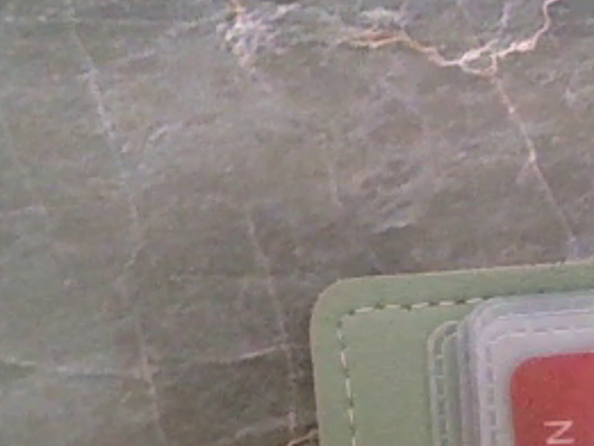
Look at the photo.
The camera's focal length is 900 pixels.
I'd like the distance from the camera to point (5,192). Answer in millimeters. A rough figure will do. 97 mm.
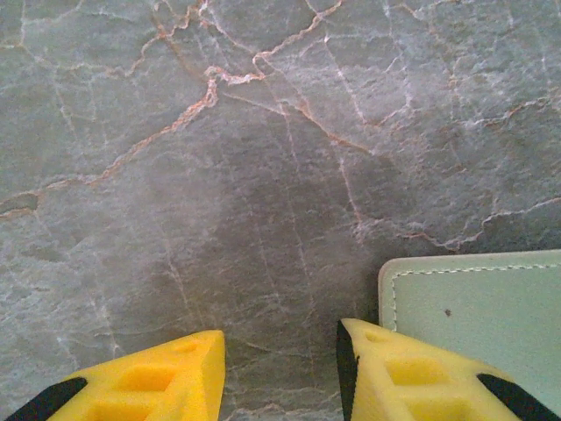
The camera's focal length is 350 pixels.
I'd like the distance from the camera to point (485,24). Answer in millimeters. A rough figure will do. 86 mm.
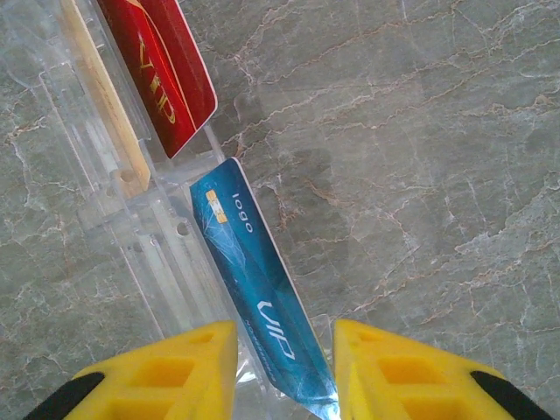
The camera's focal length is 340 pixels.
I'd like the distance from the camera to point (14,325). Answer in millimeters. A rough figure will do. 218 mm.
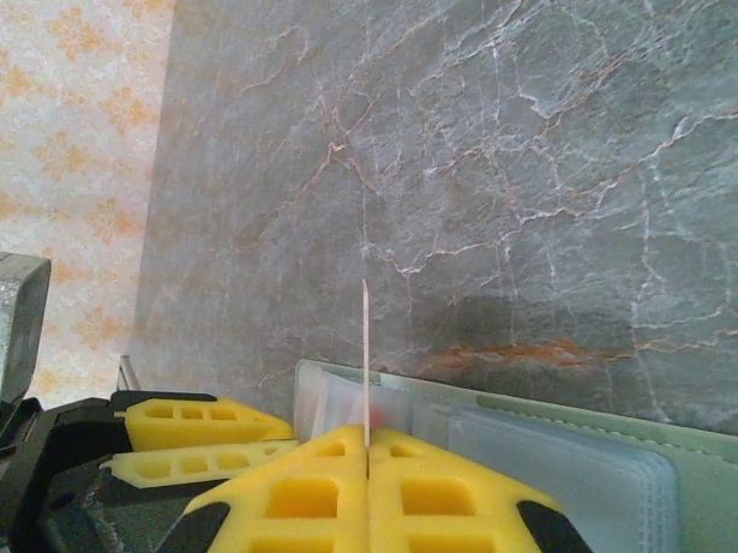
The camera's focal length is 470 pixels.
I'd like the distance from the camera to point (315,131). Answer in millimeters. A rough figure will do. 211 mm.
